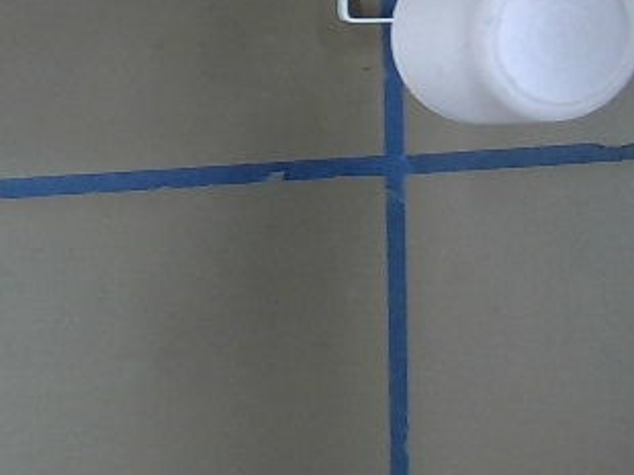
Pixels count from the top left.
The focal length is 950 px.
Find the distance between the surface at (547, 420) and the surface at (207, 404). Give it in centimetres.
17.9

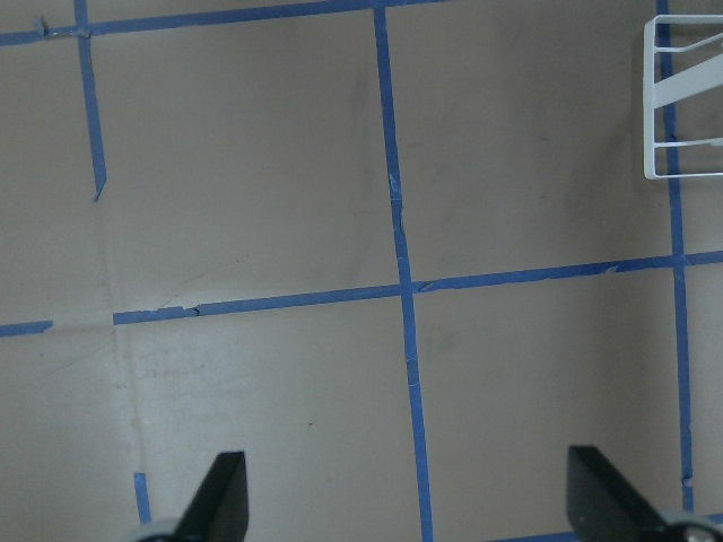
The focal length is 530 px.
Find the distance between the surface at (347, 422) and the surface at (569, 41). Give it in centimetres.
37.4

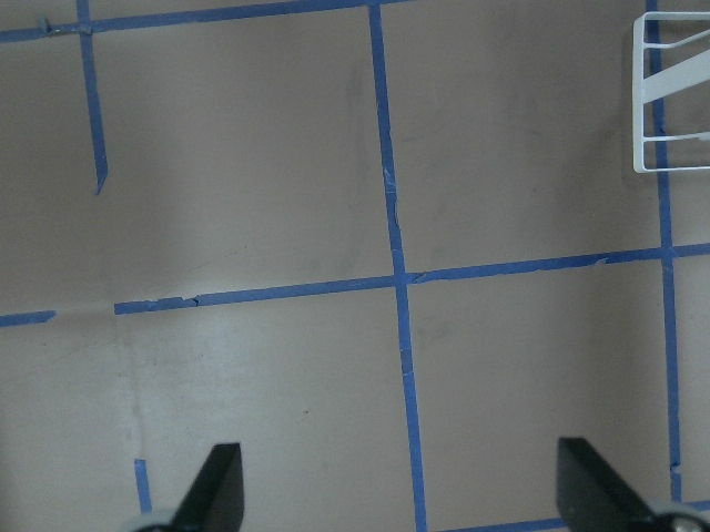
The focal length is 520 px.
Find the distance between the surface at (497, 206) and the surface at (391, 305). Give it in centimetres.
12.6

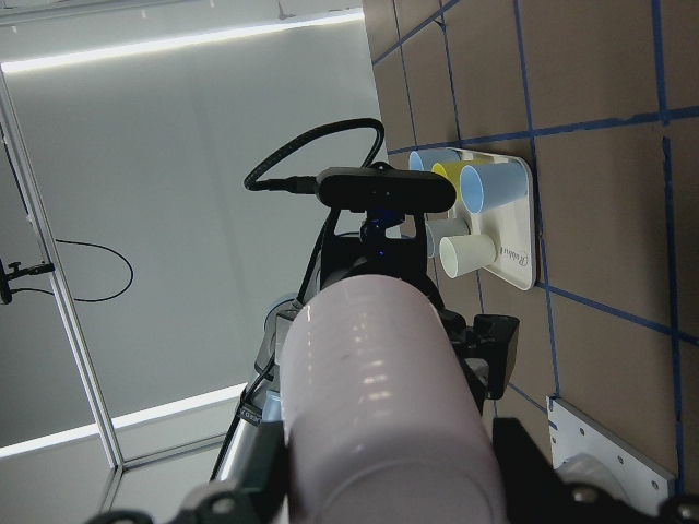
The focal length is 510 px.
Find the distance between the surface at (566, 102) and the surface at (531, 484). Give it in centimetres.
63.6

